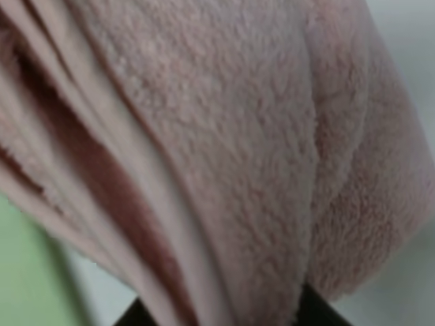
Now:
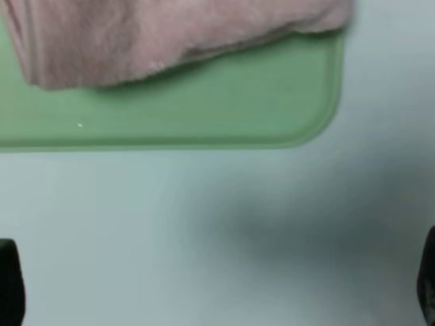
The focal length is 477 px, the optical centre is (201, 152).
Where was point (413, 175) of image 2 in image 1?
out of view
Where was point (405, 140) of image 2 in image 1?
out of view
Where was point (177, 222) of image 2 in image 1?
out of view
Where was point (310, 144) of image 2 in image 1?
out of view
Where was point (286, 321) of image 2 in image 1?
out of view
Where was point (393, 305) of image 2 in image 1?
on the gripper
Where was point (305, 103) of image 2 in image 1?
out of view
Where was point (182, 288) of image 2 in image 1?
out of view
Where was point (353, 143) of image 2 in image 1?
out of view
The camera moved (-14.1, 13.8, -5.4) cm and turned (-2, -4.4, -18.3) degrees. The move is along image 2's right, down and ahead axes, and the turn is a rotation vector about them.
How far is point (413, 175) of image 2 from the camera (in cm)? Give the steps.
In image 1: out of view, so can't triangulate
Depth by eye ≈ 28.7 cm
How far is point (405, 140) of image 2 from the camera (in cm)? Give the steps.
In image 1: out of view, so can't triangulate
Depth by eye ≈ 28.1 cm
